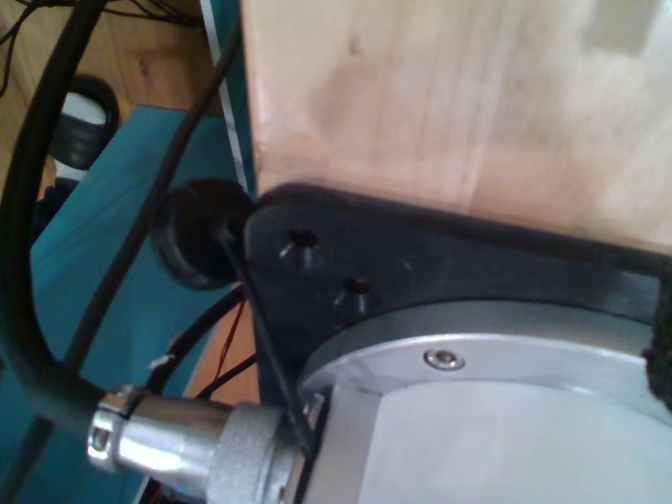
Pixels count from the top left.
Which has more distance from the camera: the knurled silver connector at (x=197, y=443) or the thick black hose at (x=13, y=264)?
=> thick black hose
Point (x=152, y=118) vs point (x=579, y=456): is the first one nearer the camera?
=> No
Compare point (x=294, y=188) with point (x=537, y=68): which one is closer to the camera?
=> point (x=537, y=68)
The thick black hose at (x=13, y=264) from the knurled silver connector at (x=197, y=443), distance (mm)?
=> 80
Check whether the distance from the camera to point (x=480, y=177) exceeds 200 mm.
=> No
